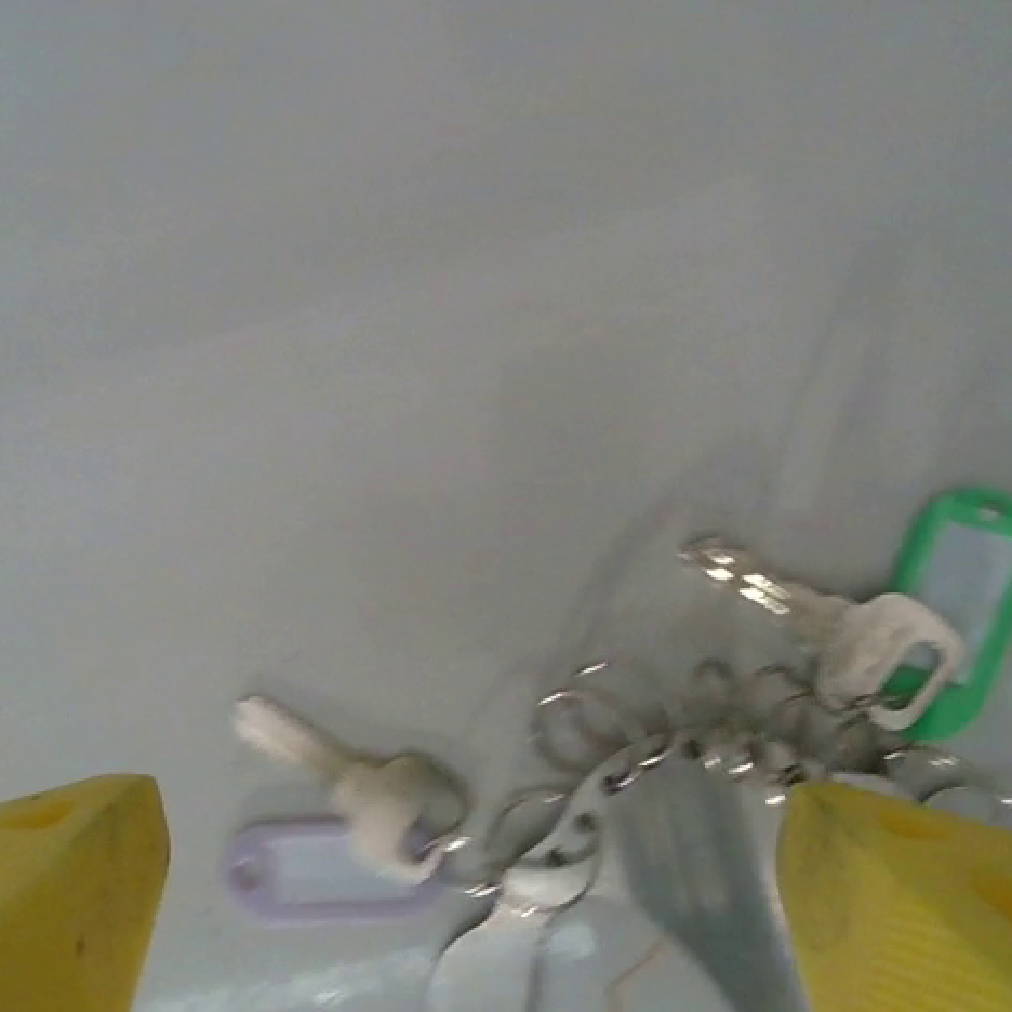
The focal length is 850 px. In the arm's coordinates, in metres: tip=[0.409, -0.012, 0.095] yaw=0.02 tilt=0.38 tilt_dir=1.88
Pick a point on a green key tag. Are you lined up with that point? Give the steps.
Green key tag: at (971, 558)
Spot straight below the gripper: (513, 643)
Offset right in the picture ≈ 0.085 m
Offset up in the picture ≈ 0.019 m
Picture right, in the arm's axes = (cos(yaw), sin(yaw)) = (cos(0.02), sin(0.02)) = (1.000, 0.020)
Picture up, in the arm's axes = (-sin(yaw), cos(yaw)) = (-0.020, 1.000)
Move = offset right × picture right + offset up × picture up = 0.085 × (1.000, 0.020) + 0.019 × (-0.020, 1.000) = (0.085, 0.021) m
Target = tip + move = (0.409, -0.012) + (0.085, 0.021) = (0.494, 0.009) m
Length of the move = √(0.085² + 0.021²) = 0.088 m
Lined up (within 0.02 m)? 0.088 ≥ 0.02, so no
